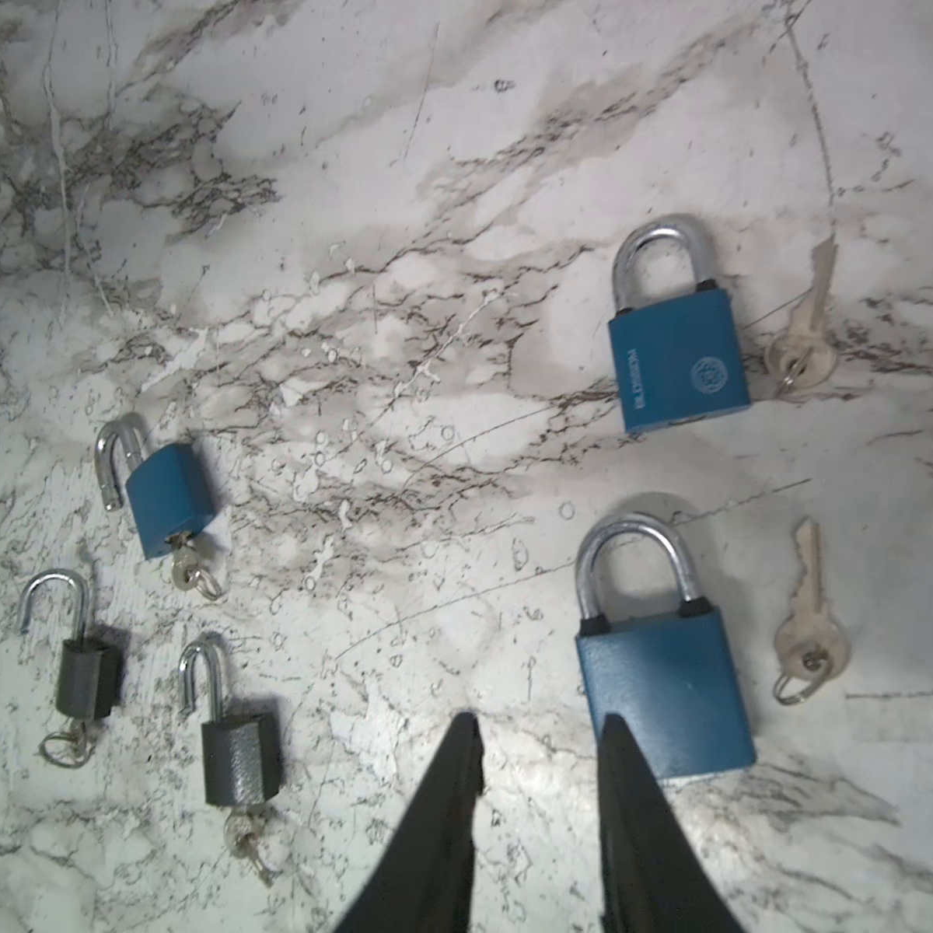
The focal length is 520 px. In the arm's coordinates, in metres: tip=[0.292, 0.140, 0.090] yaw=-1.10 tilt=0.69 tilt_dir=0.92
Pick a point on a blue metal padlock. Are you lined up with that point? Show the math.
Blue metal padlock: at (655, 665)
Going straight down, the gripper lands at: (611, 661)
Gap right in the image ≈ 0.012 m
Gap up in the image ≈ -0.001 m
Image right, in the arm's axes = (cos(yaw), sin(yaw)) = (cos(-1.10), sin(-1.10)) = (0.454, -0.891)
Image up, in the arm's axes = (-sin(yaw), cos(yaw)) = (0.891, 0.454)
Move = gap right · image right + gap up · image up = 0.012 · (0.454, -0.891) + (-0.001) · (0.891, 0.454) = (0.005, -0.011) m
Target = tip + move = (0.292, 0.140) + (0.005, -0.011) = (0.297, 0.129) m
Distance to move = √(0.005² + (-0.011)²) = 0.012 m
Lined up (within 0.02 m)? 0.012 < 0.02, so yes
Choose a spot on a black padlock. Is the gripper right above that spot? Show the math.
Black padlock: at (240, 763)
Going straight down, the gripper lands at: (611, 661)
Gap right in the image ≈ -0.147 m
Gap up in the image ≈ -0.046 m
Image right, in the arm's axes = (cos(yaw), sin(yaw)) = (cos(-1.10), sin(-1.10)) = (0.454, -0.891)
Image up, in the arm's axes = (-sin(yaw), cos(yaw)) = (0.891, 0.454)
Move = gap right · image right + gap up · image up = -0.147 · (0.454, -0.891) + (-0.046) · (0.891, 0.454) = (-0.108, 0.110) m
Target = tip + move = (0.292, 0.140) + (-0.108, 0.110) = (0.184, 0.250) m
Distance to move = √((-0.108)² + 0.110²) = 0.154 m
Lined up (within 0.02 m)? 0.154 ≥ 0.02, so no
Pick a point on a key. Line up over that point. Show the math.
Key: at (810, 643)
Going straight down, the gripper lands at: (611, 661)
Gap right in the image ≈ 0.055 m
Gap up in the image ≈ 0.005 m
Image right, in the arm's axes = (cos(yaw), sin(yaw)) = (cos(-1.10), sin(-1.10)) = (0.454, -0.891)
Image up, in the arm's axes = (-sin(yaw), cos(yaw)) = (0.891, 0.454)
Move = gap right · image right + gap up · image up = 0.055 · (0.454, -0.891) + 0.005 · (0.891, 0.454) = (0.029, -0.047) m
Target = tip + move = (0.292, 0.140) + (0.029, -0.047) = (0.321, 0.093) m
Distance to move = √(0.029² + (-0.047)²) = 0.055 m
Already lined up (within 0.02 m)? 0.055 ≥ 0.02, so no
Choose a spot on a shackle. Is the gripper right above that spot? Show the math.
Shackle: at (676, 228)
Going straight down, the gripper lands at: (611, 661)
Gap right in the image ≈ 0.024 m
Gap up in the image ≈ 0.124 m
Image right, in the arm's axes = (cos(yaw), sin(yaw)) = (cos(-1.10), sin(-1.10)) = (0.454, -0.891)
Image up, in the arm's axes = (-sin(yaw), cos(yaw)) = (0.891, 0.454)
Move = gap right · image right + gap up · image up = 0.024 · (0.454, -0.891) + 0.124 · (0.891, 0.454) = (0.121, 0.035) m
Target = tip + move = (0.292, 0.140) + (0.121, 0.035) = (0.413, 0.175) m
Distance to move = √(0.121² + 0.035²) = 0.126 m
Lined up (within 0.02 m)? 0.126 ≥ 0.02, so no
